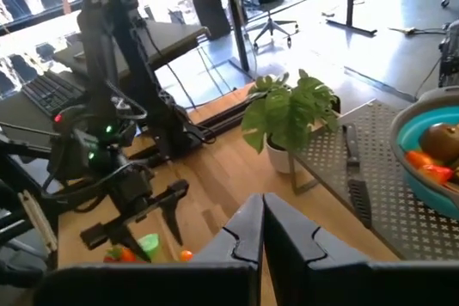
The kiwi width?
Answer:
5.0 centimeters.
